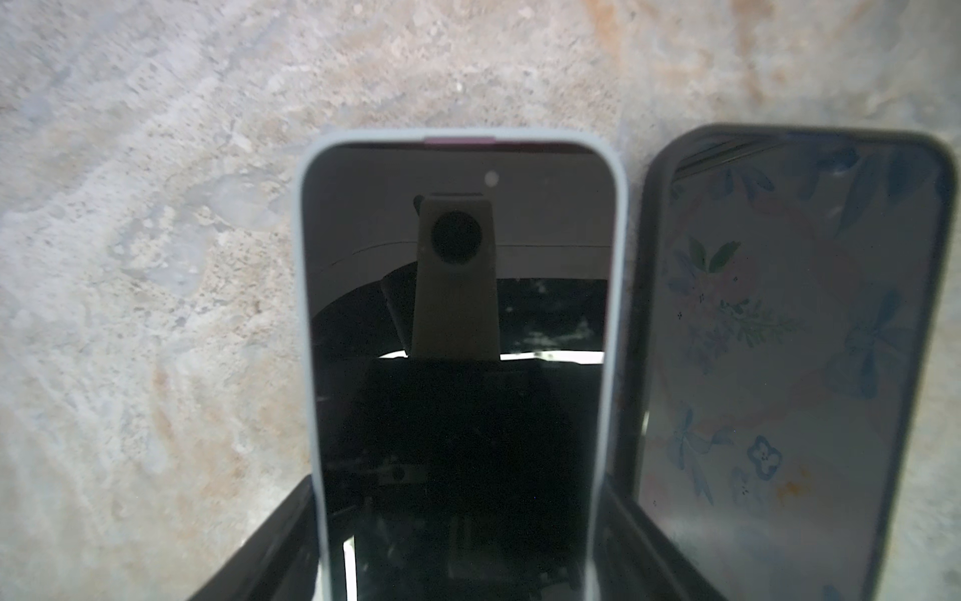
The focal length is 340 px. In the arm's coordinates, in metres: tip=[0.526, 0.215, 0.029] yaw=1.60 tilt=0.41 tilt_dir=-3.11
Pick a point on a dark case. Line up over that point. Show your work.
Dark case: at (791, 365)
Going straight down, the gripper lands at: (451, 476)
Gap right in the image: about 0.088 m
Gap up in the image: about 0.034 m
Image right, in the arm's axes = (cos(yaw), sin(yaw)) = (cos(1.60), sin(1.60)) = (-0.029, 1.000)
Image up, in the arm's axes = (-sin(yaw), cos(yaw)) = (-1.000, -0.029)
Move = gap right * image right + gap up * image up = 0.088 * (-0.029, 1.000) + 0.034 * (-1.000, -0.029) = (-0.037, 0.087) m
Goal = tip + move = (0.526, 0.215) + (-0.037, 0.087) = (0.489, 0.302) m
Distance to move = sqrt((-0.037)^2 + 0.087^2) = 0.095 m
Lined up before the move (within 0.02 m)? 0.095 >= 0.02, so no
